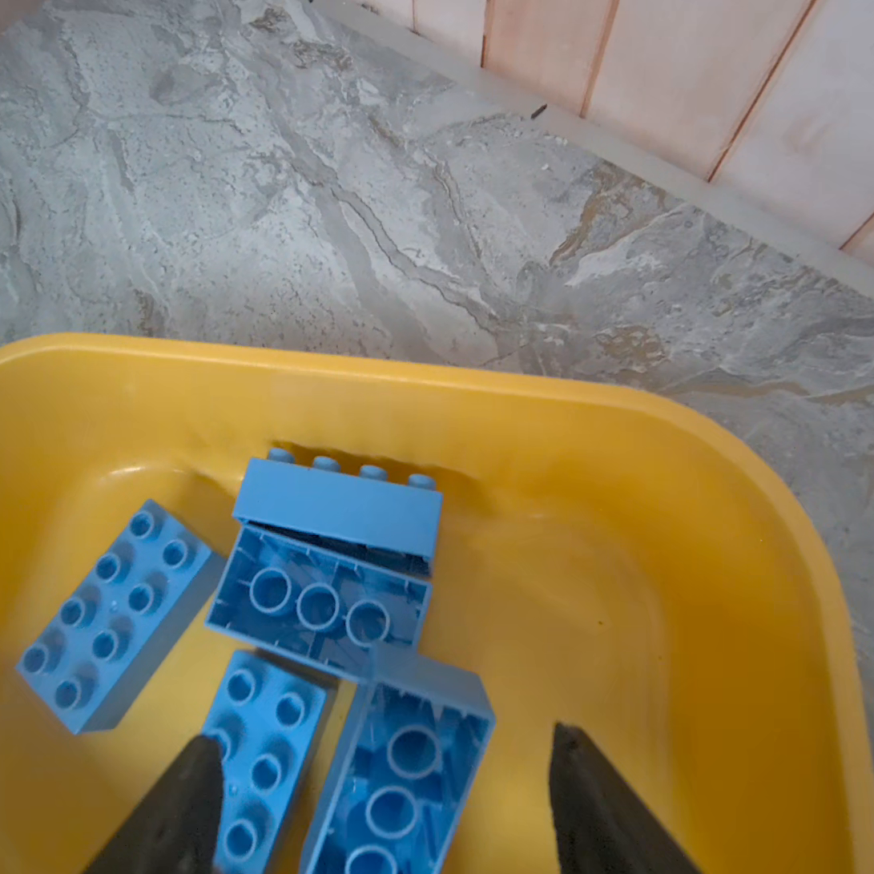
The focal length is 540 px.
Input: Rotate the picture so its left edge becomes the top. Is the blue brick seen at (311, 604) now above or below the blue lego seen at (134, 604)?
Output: Below
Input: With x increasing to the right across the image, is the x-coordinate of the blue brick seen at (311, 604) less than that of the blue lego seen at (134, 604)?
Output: No
